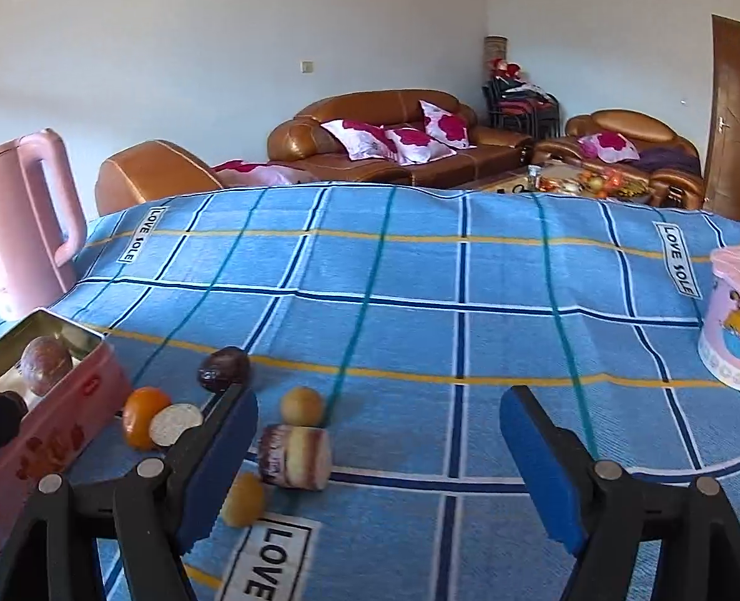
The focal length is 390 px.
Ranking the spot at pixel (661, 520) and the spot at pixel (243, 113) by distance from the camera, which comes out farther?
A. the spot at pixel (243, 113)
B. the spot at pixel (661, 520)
A.
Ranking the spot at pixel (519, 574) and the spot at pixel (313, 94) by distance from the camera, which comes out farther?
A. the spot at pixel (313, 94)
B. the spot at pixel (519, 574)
A.
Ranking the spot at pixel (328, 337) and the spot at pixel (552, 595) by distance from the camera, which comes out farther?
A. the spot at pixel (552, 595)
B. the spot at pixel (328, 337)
B.
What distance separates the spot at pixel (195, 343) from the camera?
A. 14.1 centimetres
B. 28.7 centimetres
B.
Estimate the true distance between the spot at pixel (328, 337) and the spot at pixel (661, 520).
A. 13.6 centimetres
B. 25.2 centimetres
B.
